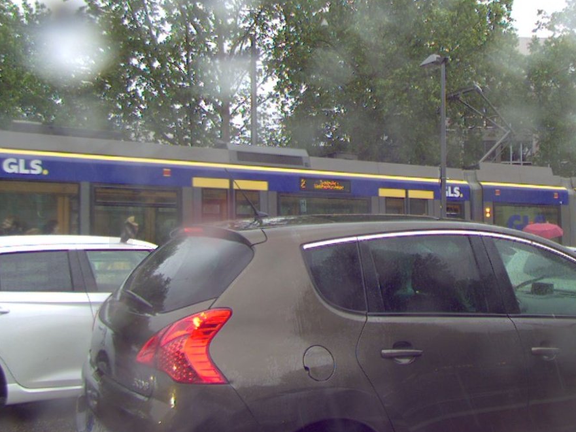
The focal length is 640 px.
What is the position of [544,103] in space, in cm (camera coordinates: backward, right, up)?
(-4342, 1771, 745)

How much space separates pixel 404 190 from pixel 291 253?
11.9m

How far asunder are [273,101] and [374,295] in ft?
135

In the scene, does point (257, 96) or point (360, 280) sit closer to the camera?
point (360, 280)

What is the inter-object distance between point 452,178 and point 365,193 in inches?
100

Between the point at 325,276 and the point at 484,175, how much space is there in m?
13.9

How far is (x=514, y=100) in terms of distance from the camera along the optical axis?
47462mm

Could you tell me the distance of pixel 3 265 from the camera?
5.42 meters

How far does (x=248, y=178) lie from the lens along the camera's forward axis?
501 inches

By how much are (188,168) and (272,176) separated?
5.74 feet

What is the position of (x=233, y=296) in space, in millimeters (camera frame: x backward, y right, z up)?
(-2753, -227, -329)

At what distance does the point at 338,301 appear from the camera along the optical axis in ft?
9.53

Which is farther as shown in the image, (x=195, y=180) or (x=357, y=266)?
(x=195, y=180)

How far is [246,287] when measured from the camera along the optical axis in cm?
275

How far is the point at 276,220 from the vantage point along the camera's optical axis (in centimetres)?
289

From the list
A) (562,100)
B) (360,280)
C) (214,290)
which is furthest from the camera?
(562,100)

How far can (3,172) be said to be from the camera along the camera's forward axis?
10776mm

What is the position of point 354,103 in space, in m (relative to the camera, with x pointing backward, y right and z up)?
(-33.98, 3.55, 5.69)

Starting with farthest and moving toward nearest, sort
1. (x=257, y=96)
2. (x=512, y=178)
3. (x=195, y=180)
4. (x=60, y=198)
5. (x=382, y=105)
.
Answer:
(x=257, y=96) → (x=382, y=105) → (x=512, y=178) → (x=195, y=180) → (x=60, y=198)

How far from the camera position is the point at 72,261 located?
5.67 m

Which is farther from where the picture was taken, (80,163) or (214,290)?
(80,163)

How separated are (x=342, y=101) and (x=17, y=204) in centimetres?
2695

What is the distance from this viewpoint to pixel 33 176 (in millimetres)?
10889
